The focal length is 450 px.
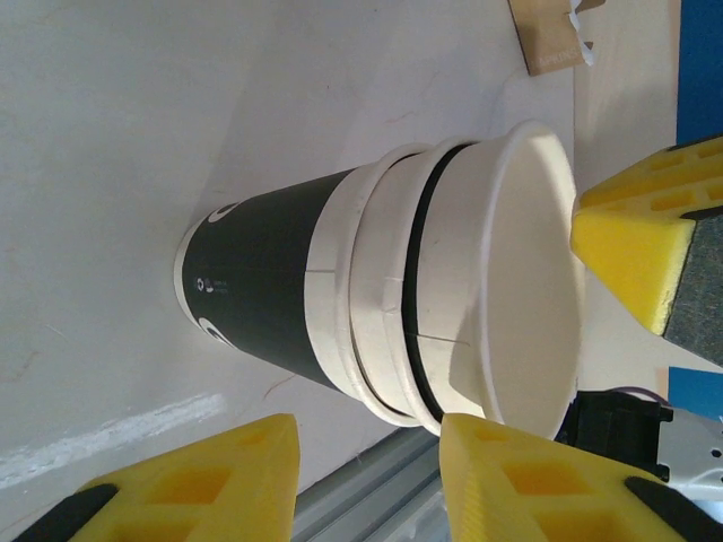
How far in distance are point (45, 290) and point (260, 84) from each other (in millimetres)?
133

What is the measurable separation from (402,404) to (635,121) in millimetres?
711

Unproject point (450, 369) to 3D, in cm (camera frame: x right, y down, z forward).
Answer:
(1.9, 2.2, 9.6)

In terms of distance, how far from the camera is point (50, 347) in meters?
0.15

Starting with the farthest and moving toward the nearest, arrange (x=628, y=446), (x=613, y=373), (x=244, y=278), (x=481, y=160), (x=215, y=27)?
(x=613, y=373)
(x=628, y=446)
(x=215, y=27)
(x=244, y=278)
(x=481, y=160)

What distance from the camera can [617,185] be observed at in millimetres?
144

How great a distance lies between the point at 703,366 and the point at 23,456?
2.496ft

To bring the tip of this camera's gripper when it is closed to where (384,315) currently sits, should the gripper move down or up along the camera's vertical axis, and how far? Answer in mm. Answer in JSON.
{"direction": "up", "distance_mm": 25}

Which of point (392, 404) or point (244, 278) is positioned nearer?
point (392, 404)

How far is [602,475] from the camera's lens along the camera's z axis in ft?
0.21

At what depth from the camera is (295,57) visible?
23.6 cm

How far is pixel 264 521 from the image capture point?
6.7cm

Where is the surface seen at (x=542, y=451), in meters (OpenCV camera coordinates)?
(0.030, 0.030, 0.072)

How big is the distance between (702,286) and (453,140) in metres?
0.07

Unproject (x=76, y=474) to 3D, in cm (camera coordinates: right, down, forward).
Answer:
(-10.4, 7.5, 16.0)

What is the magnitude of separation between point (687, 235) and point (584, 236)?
1.19 inches

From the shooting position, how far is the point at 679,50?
23.91 inches

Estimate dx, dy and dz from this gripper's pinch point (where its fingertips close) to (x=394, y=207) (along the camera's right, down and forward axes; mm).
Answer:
(6, -50, 10)

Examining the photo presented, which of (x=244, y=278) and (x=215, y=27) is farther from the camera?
(x=215, y=27)

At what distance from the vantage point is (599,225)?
0.426ft

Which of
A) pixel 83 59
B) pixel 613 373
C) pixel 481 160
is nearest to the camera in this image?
pixel 481 160

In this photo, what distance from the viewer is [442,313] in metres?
0.09

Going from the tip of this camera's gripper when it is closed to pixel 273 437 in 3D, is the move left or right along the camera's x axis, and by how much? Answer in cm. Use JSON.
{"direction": "left", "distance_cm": 1.7}

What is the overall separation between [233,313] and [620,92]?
0.72 m

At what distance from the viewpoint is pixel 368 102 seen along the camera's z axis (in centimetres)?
28.5

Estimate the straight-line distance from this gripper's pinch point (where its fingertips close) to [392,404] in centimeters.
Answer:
2.0

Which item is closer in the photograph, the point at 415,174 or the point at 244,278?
the point at 415,174
